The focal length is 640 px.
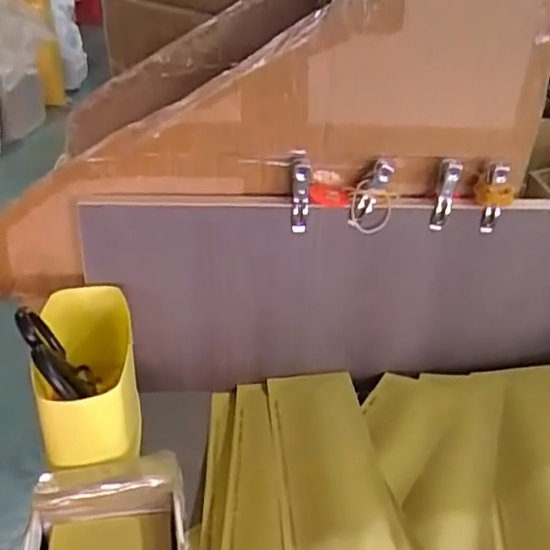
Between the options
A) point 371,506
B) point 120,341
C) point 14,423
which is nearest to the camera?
point 371,506

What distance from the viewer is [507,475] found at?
18.40 inches

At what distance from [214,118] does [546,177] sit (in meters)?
0.57

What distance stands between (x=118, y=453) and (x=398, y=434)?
0.22 m

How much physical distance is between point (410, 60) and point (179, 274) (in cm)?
27.4

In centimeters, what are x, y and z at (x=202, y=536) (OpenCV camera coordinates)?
(-5.4, 19.4, 46.8)

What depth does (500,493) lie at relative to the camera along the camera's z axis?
0.45 meters

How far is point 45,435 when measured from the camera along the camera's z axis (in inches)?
17.47

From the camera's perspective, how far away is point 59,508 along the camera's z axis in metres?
0.44

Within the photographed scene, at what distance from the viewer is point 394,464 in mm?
500

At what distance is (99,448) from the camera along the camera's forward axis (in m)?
0.46

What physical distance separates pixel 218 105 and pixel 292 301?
7.75 inches

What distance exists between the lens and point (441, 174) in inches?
20.56

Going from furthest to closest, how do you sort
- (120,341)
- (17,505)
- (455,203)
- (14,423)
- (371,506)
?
(14,423)
(17,505)
(120,341)
(455,203)
(371,506)

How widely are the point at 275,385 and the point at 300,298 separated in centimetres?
8.9

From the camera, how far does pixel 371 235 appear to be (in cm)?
54.9

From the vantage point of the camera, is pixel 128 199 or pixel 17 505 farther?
pixel 17 505

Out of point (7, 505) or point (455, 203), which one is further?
point (7, 505)

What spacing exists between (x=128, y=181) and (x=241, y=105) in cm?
11.4

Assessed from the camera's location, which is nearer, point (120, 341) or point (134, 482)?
point (134, 482)

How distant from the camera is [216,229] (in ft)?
1.80

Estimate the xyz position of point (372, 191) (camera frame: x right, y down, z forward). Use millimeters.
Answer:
(80, -69, 525)

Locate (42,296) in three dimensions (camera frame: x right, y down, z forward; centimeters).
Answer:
(-21.4, 2.0, 59.0)
